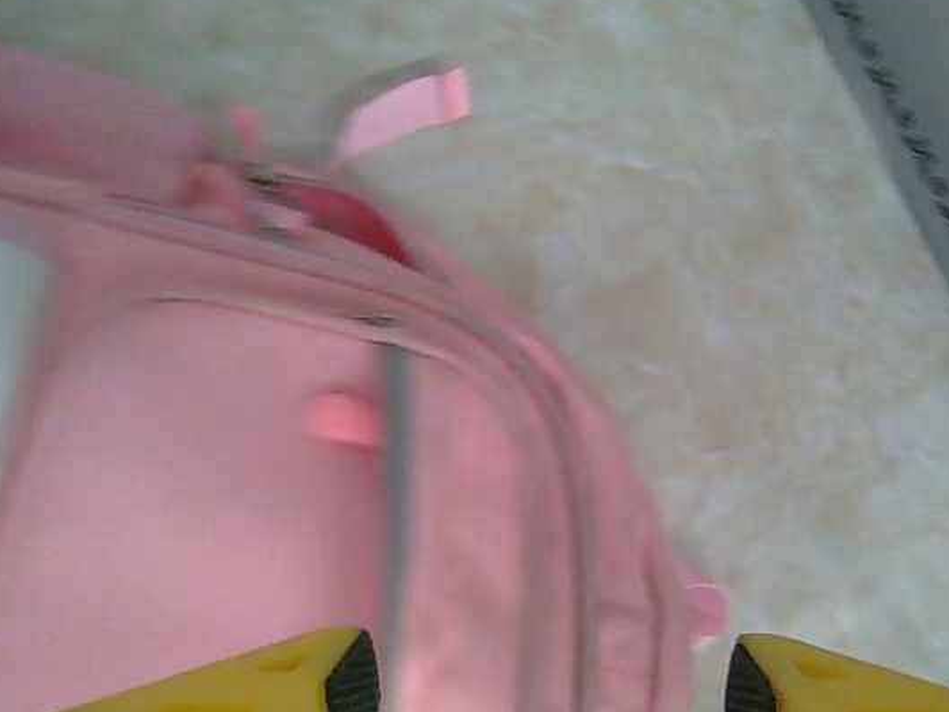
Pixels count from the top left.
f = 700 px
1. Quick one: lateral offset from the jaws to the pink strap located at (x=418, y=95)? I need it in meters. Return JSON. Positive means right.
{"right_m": -0.07}
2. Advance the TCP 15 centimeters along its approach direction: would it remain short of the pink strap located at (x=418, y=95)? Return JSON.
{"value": true}
